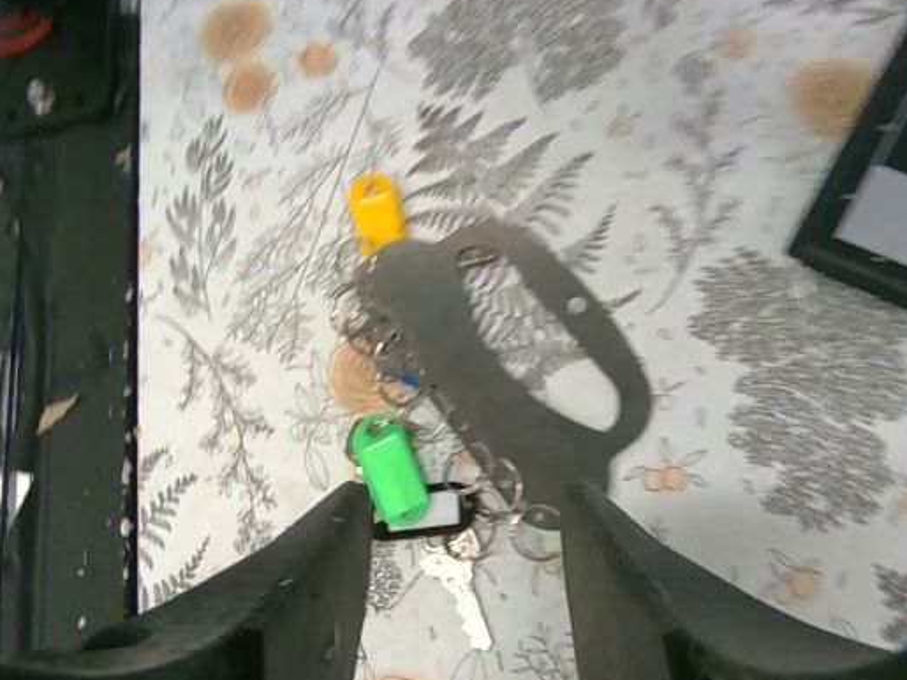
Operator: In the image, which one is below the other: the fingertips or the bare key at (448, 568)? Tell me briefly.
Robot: The bare key at (448, 568) appears below the fingertips in the image.
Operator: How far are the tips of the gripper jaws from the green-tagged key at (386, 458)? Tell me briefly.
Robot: Close to 6.6 in.
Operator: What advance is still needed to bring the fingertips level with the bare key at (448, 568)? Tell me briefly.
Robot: Approx. 2.6 in.
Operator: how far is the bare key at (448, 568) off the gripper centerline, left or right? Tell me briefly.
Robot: From here, 0.3 in to the left.
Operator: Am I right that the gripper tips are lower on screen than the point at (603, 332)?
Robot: Yes.
